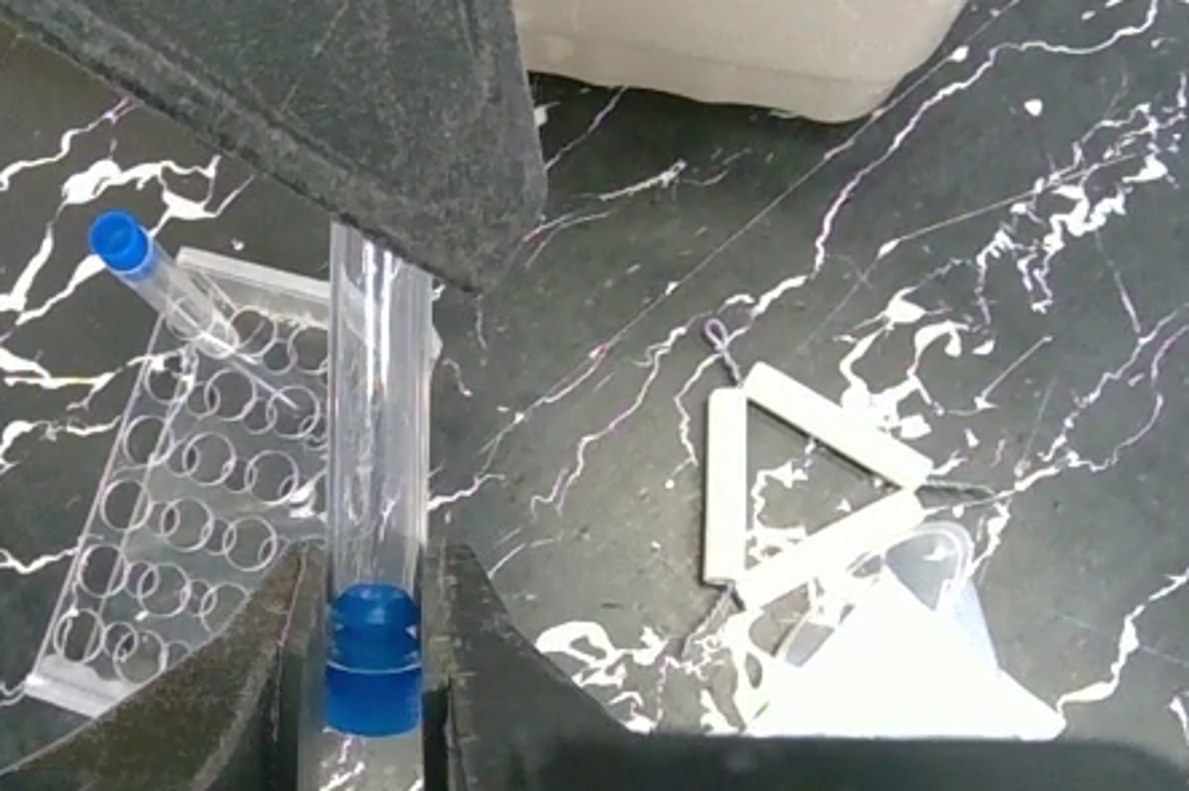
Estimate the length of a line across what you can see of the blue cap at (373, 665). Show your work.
True size ≈ 1.9 cm
Endpoints: (373, 585), (373, 736)
Apparent size = 736 − 585 = 151 px
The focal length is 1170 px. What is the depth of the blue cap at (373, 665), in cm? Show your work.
Depth = focal length × true size ÷ apparent size = 1170 × 1.9 ÷ 151 = 14.7 cm
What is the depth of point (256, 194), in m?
0.37
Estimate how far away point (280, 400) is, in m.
0.36
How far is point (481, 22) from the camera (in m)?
0.10
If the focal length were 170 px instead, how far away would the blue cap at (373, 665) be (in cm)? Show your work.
Depth = focal length × true size ÷ apparent size = 170 × 1.9 ÷ 151 = 2.1 cm
